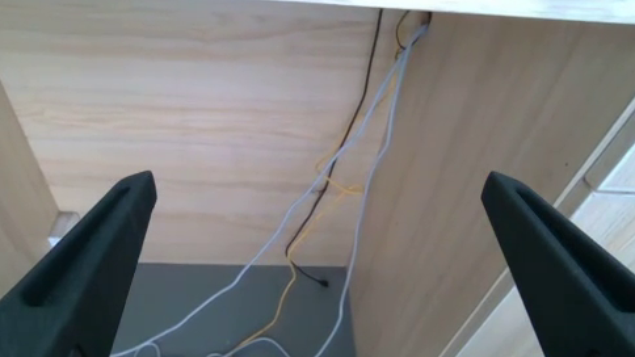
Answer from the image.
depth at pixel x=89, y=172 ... 38 in.
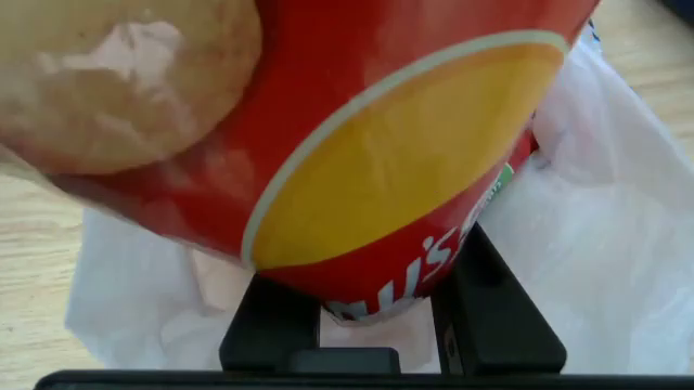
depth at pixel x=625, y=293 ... 6 in.
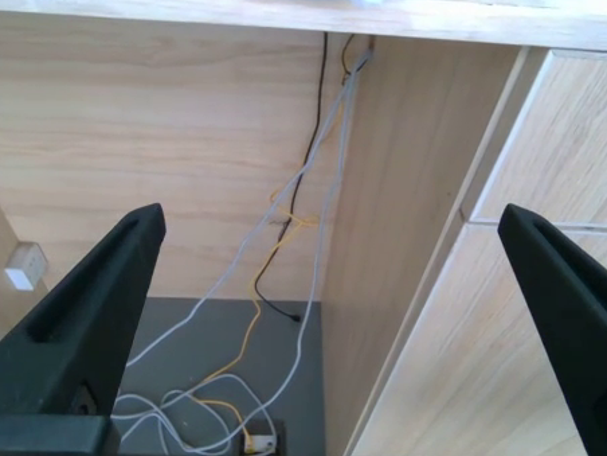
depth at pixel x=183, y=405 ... 41 in.
